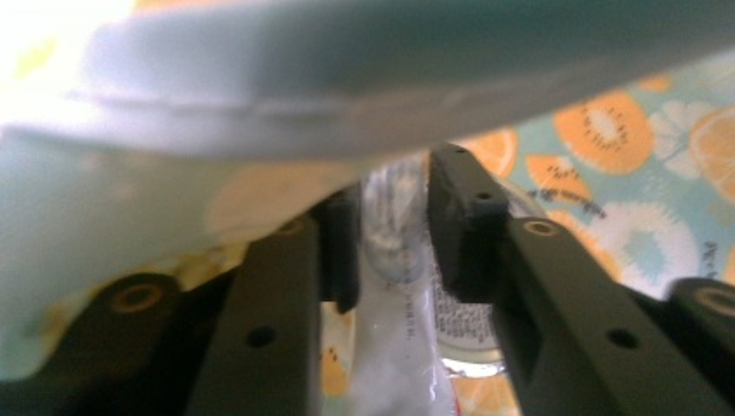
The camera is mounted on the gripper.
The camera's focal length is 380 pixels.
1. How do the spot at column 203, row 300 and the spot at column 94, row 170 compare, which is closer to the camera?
The spot at column 203, row 300
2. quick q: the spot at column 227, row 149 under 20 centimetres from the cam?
Yep
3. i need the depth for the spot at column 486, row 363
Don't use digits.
Ten centimetres
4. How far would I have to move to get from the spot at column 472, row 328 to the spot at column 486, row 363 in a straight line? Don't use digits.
One centimetre
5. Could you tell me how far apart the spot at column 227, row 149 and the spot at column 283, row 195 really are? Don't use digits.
Two centimetres
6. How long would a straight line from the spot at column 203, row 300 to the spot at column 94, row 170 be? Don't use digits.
Five centimetres
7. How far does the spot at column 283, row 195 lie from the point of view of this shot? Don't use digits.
Ten centimetres
